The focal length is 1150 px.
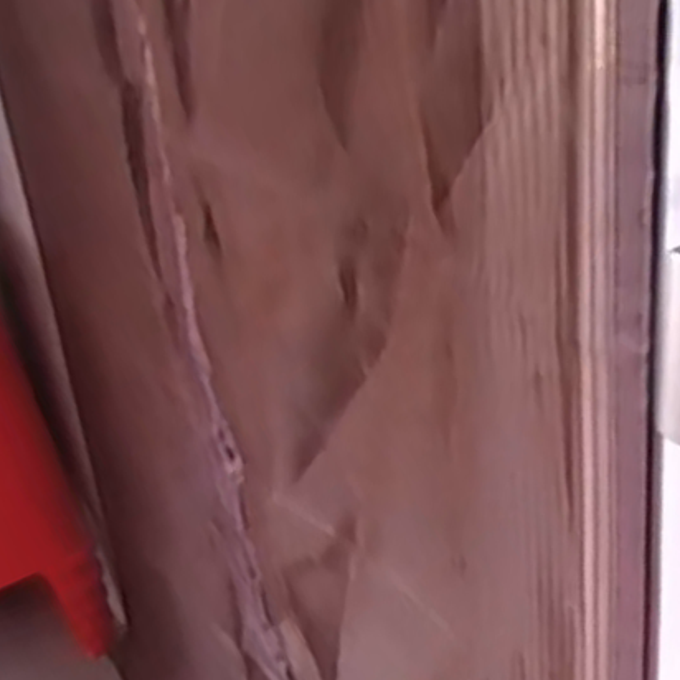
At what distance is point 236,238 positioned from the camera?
86.3 centimetres

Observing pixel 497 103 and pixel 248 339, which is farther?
pixel 248 339

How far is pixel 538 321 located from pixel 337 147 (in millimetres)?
184

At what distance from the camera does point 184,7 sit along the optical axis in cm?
77.5

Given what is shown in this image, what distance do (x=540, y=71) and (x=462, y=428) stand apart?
9.66 inches

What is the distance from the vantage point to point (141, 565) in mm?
1674

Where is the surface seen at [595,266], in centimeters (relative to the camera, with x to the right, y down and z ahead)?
(11.4, -3.2, 52.2)

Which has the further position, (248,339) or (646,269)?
(248,339)

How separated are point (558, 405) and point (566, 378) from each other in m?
0.021

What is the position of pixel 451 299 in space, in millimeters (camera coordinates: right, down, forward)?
(62, -22, 647)

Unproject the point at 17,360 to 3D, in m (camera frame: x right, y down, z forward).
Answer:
(-0.431, 0.029, 1.552)

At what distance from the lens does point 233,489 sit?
108.9 cm

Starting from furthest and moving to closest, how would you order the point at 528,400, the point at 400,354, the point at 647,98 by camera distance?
the point at 400,354 → the point at 528,400 → the point at 647,98

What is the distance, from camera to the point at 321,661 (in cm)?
104.4

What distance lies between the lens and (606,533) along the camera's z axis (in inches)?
22.90

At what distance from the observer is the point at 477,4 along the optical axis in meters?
0.542

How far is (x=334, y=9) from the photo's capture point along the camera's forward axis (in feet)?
2.070

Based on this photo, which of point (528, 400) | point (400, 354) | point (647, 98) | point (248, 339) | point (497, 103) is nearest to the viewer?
point (647, 98)

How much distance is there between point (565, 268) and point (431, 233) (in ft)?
0.351

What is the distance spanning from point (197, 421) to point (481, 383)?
474 millimetres

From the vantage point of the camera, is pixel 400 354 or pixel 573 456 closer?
pixel 573 456

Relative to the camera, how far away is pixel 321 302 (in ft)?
2.639

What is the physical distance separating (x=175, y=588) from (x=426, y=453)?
94.5cm
